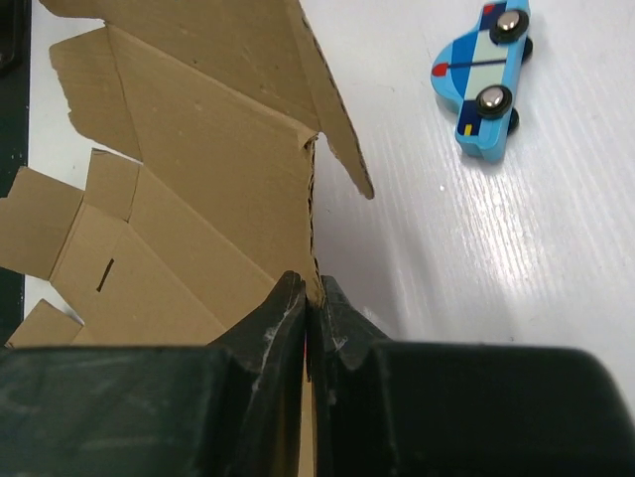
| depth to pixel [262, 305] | 10.8 cm |
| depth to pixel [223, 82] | 15.1 cm |
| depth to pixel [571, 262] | 17.3 cm |
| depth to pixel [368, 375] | 3.3 cm |
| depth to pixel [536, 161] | 18.7 cm |
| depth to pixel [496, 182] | 19.3 cm |
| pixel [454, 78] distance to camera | 19.4 cm |
